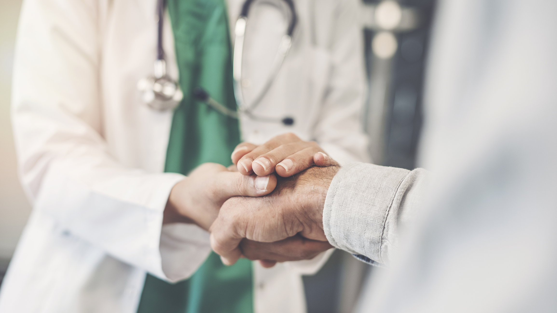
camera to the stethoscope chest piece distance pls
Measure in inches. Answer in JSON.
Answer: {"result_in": 14.7}
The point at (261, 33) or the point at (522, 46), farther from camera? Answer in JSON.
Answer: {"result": "point at (261, 33)"}
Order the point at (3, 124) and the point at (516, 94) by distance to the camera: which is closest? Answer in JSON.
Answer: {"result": "point at (516, 94)"}
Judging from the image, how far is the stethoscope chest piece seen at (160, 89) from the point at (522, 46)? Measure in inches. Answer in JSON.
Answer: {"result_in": 13.2}
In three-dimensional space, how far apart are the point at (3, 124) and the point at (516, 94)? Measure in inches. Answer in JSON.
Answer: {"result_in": 20.5}
